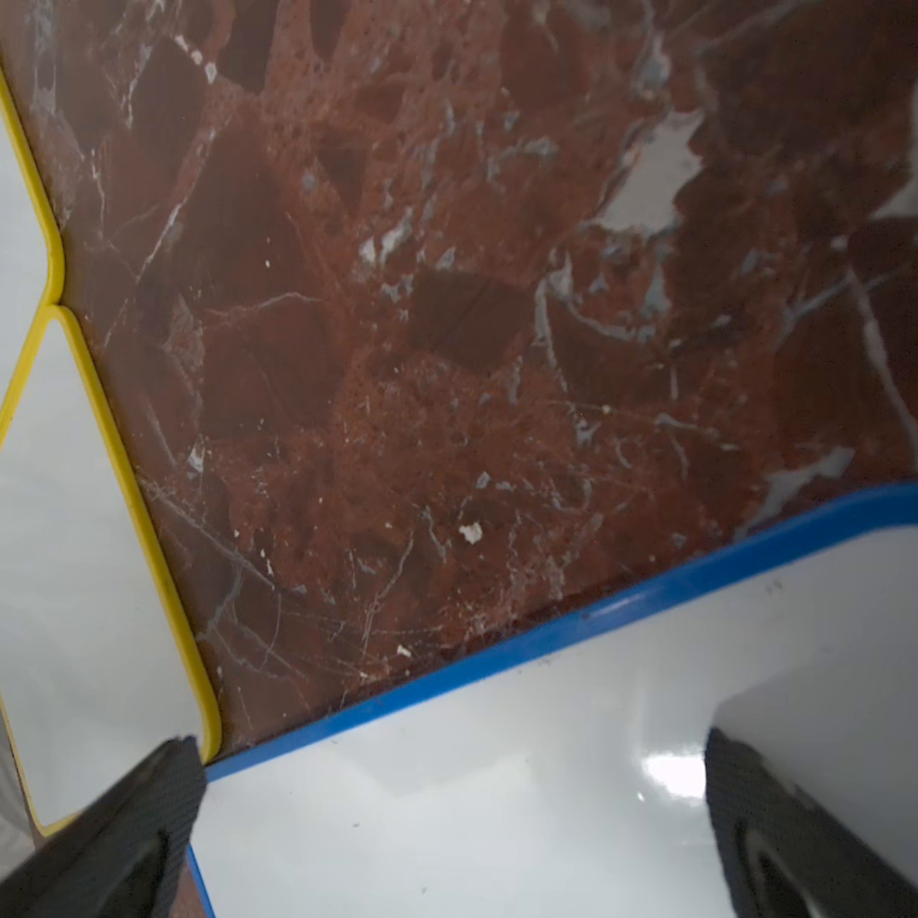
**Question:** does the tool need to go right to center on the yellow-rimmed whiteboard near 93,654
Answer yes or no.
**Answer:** no

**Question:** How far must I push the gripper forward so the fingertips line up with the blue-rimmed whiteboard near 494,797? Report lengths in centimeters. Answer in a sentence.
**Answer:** The gripper's remaining advance to be level with the blue-rimmed whiteboard near 494,797 is 2.1 cm.

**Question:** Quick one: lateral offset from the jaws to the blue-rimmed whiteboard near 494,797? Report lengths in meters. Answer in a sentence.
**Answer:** The left-right offset of the blue-rimmed whiteboard near 494,797 with respect to the end effector is 0.011 m to the right.

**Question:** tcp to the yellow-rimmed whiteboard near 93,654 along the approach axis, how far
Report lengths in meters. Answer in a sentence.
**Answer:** The remaining forward travel before the fingers are even with the yellow-rimmed whiteboard near 93,654 is 0.140 m.

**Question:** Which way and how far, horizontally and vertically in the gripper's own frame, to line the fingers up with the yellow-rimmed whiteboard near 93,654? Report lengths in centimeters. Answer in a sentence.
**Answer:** To line the gripper up with the yellow-rimmed whiteboard near 93,654 in its own frame, it should move 18.9 cm to the left and 11.7 cm down.

